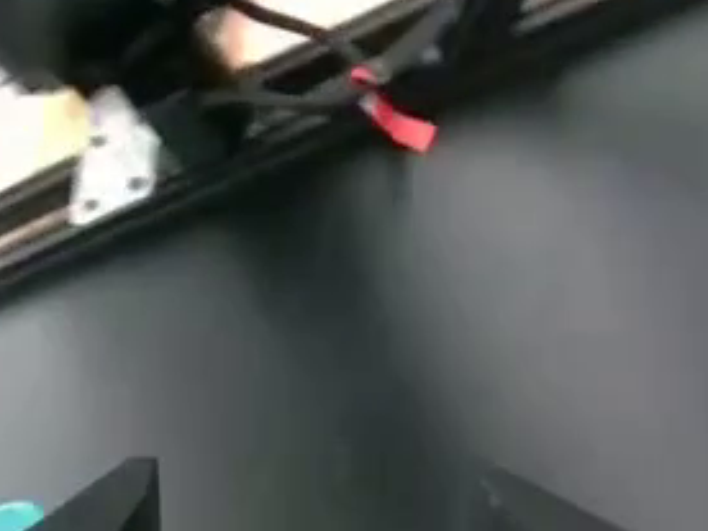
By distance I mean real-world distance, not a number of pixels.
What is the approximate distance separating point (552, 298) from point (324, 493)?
112 millimetres

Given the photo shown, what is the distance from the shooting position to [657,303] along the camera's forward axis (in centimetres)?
30.5

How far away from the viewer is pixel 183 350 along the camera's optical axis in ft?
1.243

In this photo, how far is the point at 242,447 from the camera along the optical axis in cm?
33.2

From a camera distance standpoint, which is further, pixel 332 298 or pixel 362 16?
pixel 362 16

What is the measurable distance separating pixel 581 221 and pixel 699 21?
0.108 m

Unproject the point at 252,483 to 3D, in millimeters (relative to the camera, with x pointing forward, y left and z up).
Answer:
(320, 40, -86)

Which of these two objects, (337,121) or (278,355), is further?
(337,121)

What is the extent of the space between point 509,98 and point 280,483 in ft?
0.661

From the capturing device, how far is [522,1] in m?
0.385

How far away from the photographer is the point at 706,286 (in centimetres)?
30.2

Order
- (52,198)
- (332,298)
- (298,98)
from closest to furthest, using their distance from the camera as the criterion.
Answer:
(332,298)
(298,98)
(52,198)

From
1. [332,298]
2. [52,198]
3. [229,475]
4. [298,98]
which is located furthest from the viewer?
[52,198]

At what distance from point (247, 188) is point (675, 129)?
0.643 feet

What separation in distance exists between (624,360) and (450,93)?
0.168 m

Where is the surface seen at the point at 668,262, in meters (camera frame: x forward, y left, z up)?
(0.314, -0.109, 0.000)

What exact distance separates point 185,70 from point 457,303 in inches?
6.74

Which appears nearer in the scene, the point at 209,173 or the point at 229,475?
the point at 229,475

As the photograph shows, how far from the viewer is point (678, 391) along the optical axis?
0.927ft

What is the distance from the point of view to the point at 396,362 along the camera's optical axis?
0.331 meters

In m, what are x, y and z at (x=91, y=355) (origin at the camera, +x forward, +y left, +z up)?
(0.401, 0.132, -0.045)

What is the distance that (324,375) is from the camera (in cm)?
33.9

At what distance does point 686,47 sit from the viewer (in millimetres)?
373
